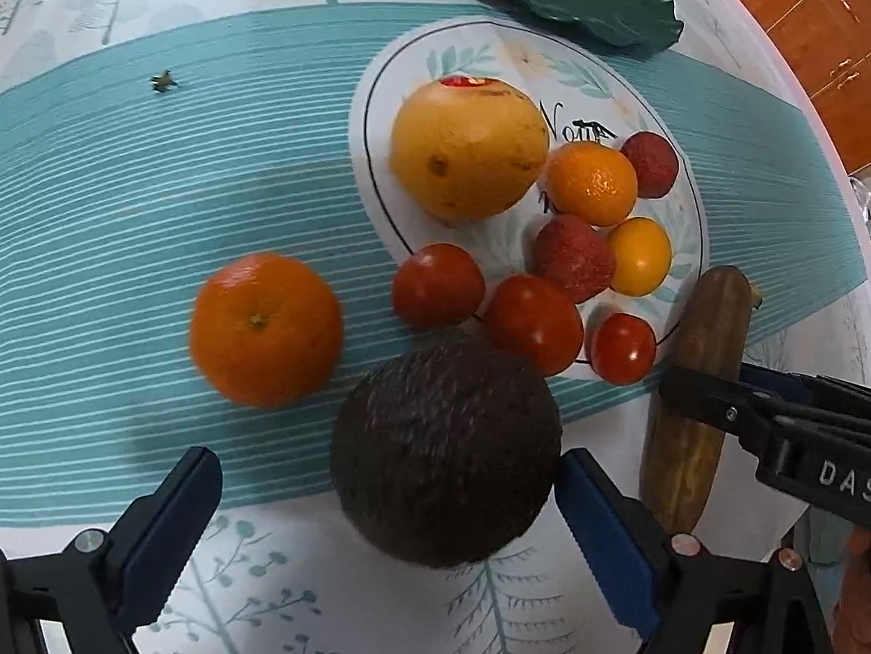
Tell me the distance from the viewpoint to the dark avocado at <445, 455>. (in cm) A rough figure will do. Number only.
9
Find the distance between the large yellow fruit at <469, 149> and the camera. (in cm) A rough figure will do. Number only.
12
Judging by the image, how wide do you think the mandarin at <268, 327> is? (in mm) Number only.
44
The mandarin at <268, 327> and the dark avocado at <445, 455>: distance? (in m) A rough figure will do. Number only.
0.06
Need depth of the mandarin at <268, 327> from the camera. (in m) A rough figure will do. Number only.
0.11
